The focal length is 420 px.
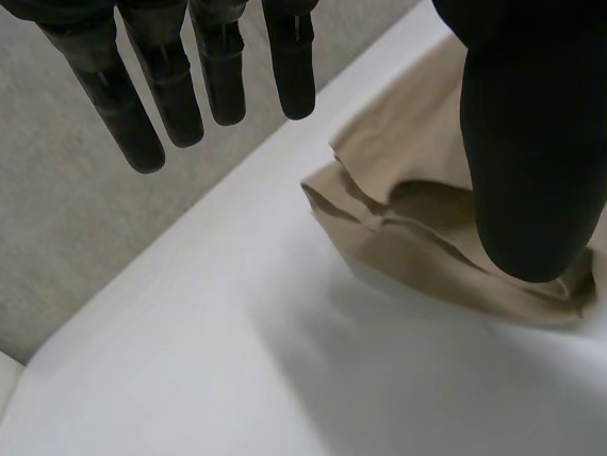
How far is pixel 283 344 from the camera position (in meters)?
0.234

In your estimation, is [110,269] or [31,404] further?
[110,269]

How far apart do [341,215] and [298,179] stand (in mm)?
120

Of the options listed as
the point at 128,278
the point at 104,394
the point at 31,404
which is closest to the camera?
the point at 104,394

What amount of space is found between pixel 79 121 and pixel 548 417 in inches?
23.38

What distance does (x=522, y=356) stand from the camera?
15.0cm

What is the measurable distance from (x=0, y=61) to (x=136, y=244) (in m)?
0.281

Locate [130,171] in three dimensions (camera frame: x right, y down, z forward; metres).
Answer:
(-0.244, -0.080, 0.585)

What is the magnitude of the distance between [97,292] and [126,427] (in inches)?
15.18

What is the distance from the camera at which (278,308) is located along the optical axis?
264 mm

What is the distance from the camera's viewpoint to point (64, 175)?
556 millimetres

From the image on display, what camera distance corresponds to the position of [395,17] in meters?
0.668

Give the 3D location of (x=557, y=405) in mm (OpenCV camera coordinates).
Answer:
(81, 56, 132)

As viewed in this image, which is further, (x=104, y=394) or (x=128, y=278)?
(x=128, y=278)

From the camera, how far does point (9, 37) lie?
498 mm

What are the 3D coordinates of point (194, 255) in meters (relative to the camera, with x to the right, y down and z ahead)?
(-0.117, 0.029, 0.447)

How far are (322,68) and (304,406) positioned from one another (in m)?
0.561

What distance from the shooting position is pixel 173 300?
1.269ft

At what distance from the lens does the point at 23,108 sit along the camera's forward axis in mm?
521

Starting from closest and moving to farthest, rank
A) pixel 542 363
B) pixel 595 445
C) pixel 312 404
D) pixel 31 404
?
pixel 595 445 < pixel 542 363 < pixel 312 404 < pixel 31 404

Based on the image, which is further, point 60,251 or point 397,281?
point 60,251

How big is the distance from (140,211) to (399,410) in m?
0.528

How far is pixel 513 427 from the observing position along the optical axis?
134 mm
